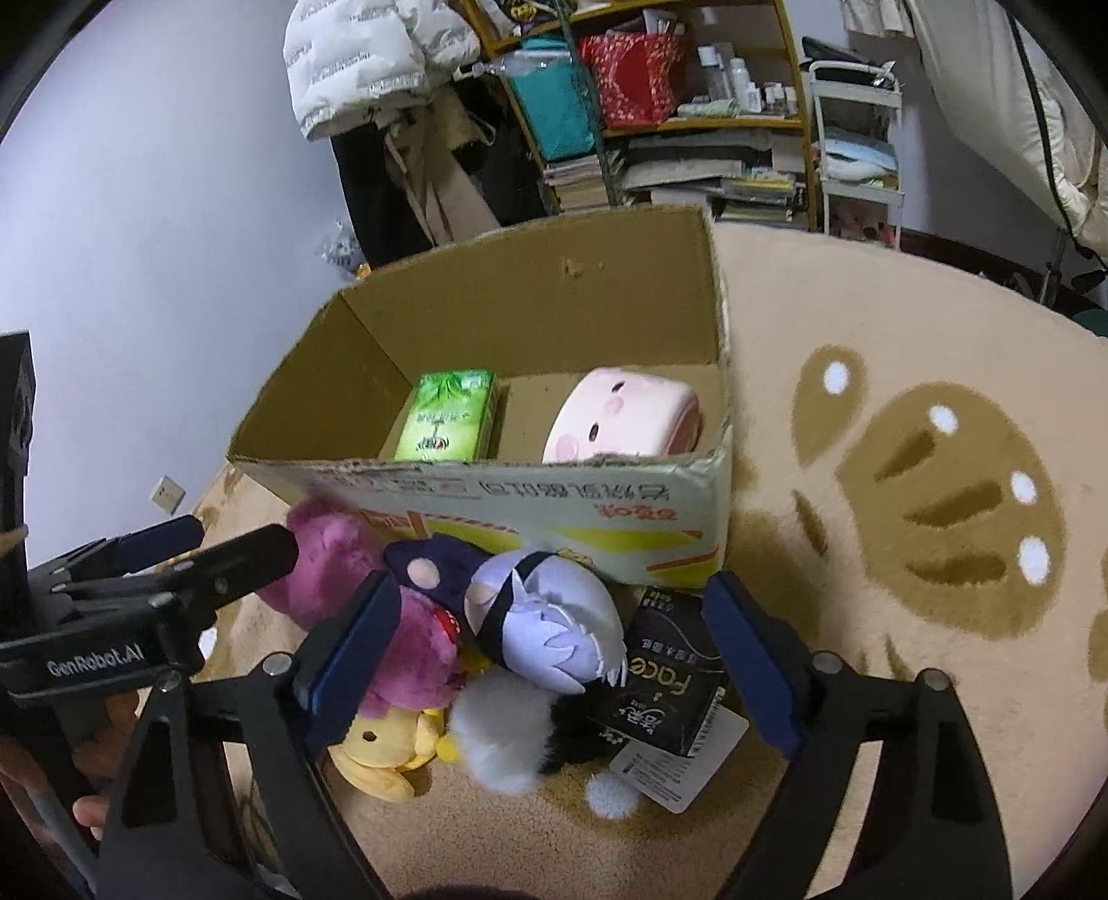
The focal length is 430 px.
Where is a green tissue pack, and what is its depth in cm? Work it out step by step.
Pixel: (448, 423)
Opposite edges: (407, 415), (494, 415)
Size in pixels = 494 - 407 = 87 px
Actual size ≈ 5.5 cm
Distance = focal length * actual size / size in pixels = 430 * 5.5 / 87 = 27.2 cm
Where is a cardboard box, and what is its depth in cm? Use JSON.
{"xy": [548, 301], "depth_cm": 23.5}
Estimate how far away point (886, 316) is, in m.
0.23
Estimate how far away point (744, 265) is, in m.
0.31
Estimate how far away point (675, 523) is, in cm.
12.5
